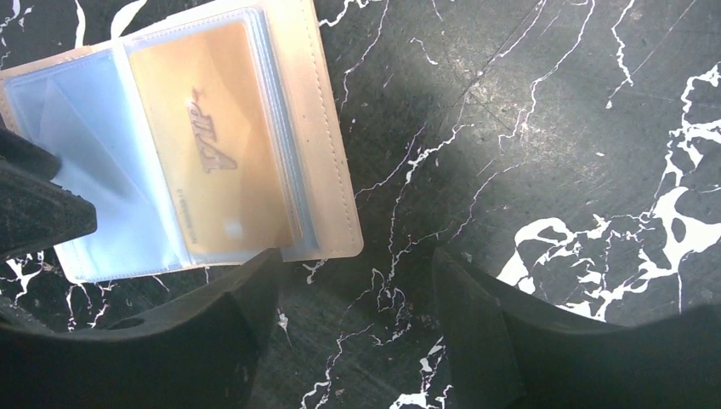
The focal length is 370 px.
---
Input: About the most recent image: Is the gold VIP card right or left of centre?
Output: left
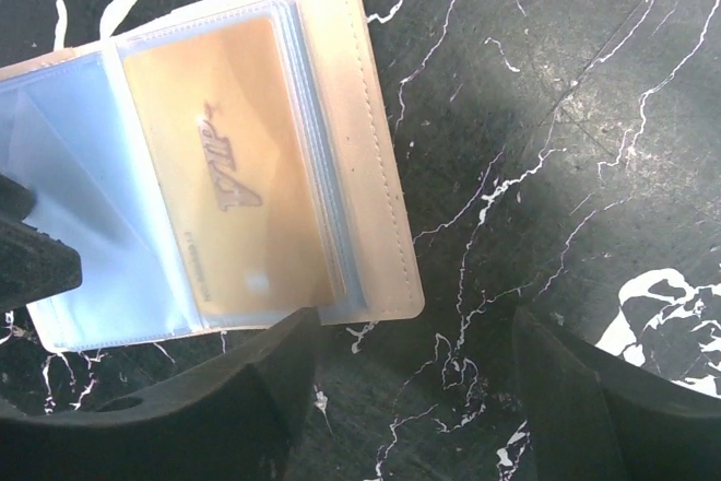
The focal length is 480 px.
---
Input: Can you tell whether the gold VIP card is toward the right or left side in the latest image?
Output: left
